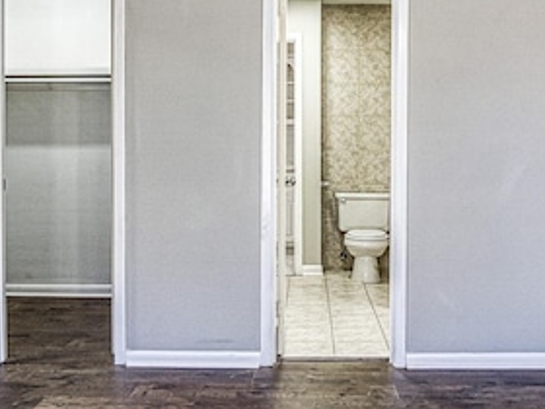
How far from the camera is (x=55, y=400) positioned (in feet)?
10.7

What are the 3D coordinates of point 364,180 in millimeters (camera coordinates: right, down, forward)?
(868, -229, 6357)

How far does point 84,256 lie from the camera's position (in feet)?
18.0

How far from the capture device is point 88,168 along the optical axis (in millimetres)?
5476

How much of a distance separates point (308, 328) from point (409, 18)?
6.78 feet

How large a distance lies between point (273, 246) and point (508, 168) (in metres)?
1.30

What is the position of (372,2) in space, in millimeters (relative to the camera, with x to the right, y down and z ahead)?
(911, -1817, 6108)

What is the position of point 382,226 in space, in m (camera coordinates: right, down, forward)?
(0.99, 0.19, 6.09)

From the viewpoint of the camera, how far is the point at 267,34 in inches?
140

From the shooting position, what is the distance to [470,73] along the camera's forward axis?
351 cm

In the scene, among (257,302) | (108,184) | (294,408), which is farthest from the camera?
(108,184)

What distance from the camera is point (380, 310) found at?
494 centimetres

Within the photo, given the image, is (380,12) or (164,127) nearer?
(164,127)

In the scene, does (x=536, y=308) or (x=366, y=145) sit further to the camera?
(x=366, y=145)

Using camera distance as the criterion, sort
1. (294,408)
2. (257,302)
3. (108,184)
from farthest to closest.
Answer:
1. (108,184)
2. (257,302)
3. (294,408)

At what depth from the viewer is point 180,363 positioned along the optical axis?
369 cm

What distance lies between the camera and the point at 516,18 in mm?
3477

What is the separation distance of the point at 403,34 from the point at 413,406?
6.04ft

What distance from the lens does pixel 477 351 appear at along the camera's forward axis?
3.59 metres

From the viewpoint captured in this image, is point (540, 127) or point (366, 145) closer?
point (540, 127)

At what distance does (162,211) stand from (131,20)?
39.5 inches

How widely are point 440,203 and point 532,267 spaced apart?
0.59 m

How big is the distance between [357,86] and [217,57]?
2.91 metres
